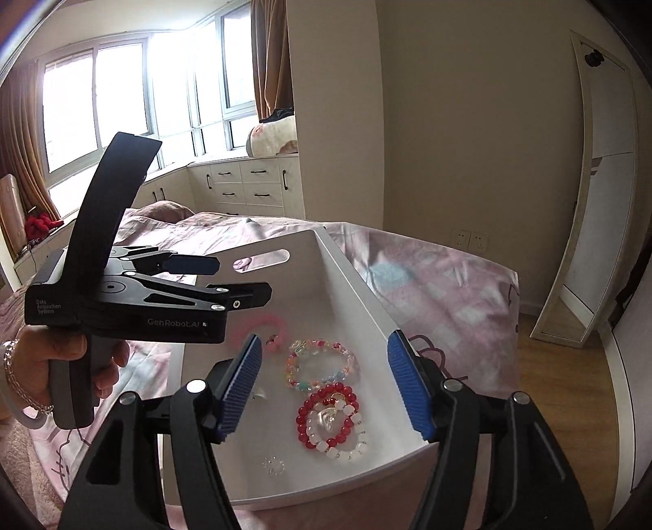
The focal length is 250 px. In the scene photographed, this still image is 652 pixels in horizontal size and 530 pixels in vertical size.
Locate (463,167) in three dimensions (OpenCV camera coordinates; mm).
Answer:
(540, -404, 813)

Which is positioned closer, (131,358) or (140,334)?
(140,334)

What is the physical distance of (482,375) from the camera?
8.22 inches

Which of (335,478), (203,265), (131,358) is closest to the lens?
(335,478)

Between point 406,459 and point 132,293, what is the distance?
16.7 centimetres

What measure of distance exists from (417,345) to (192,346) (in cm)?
23.0

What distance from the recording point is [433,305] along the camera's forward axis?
311 mm

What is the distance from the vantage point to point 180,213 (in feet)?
2.50

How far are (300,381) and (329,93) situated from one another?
0.96 m

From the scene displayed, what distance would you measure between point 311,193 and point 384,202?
329mm

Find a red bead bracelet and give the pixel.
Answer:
(326, 420)

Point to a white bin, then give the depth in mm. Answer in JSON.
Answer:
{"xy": [351, 294], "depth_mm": 232}

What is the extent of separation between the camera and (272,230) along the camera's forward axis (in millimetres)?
544

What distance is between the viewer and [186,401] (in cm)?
5.9

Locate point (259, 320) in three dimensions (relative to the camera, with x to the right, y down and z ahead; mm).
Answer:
(-92, 68, 334)

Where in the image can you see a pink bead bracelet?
(261, 322)

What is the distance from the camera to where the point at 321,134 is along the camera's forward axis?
2.967 feet

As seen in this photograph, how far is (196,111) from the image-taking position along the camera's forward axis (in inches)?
86.79

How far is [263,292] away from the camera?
0.18m

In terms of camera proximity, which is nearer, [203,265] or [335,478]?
[335,478]

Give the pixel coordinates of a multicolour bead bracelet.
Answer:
(320, 365)
